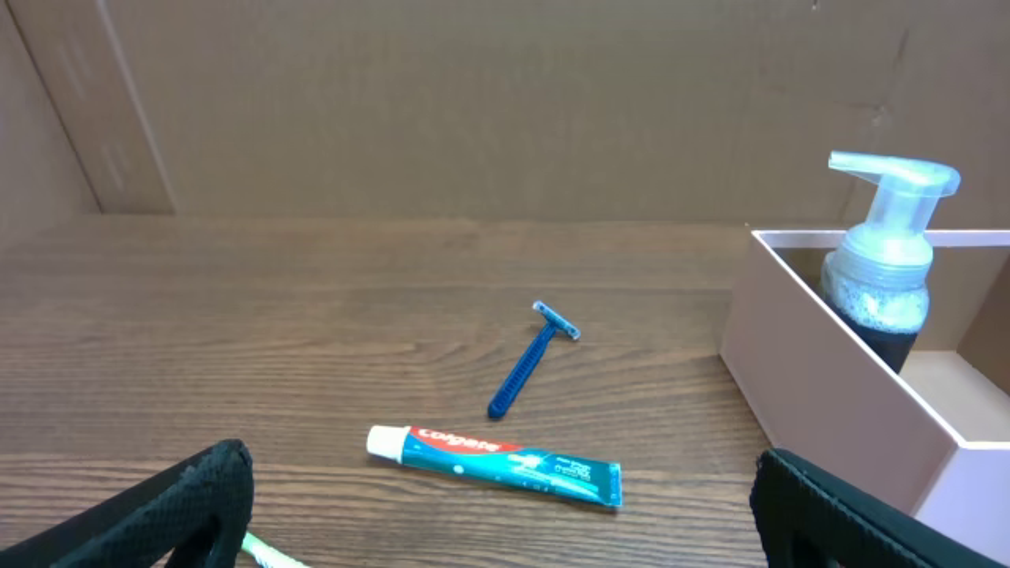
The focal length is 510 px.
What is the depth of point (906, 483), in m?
0.204
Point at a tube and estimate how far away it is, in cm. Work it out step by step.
Location: (538, 470)
Edges: (368, 440), (620, 486)
Span in pixels = √((620 - 368)² + (486 - 440)²) = 256 px
Real span ≈ 14.2 cm
Distance = focal length · real span / span in pixels = 510 · 14.2 / 256 = 28.3 cm
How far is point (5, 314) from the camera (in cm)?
43.8
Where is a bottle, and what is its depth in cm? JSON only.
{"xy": [875, 270], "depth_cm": 26.2}
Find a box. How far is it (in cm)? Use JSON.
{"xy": [906, 433], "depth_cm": 20.4}
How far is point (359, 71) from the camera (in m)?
0.535
